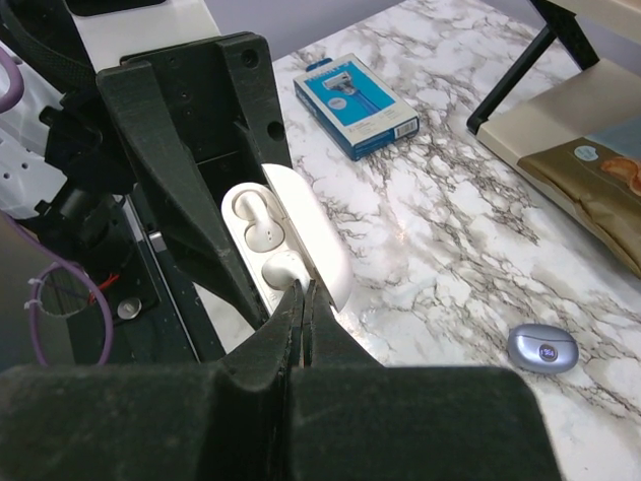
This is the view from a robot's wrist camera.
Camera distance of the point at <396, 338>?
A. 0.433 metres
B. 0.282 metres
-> A
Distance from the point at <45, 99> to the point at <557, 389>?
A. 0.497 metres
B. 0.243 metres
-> A
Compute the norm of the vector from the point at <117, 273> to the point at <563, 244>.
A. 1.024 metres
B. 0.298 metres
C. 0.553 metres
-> C
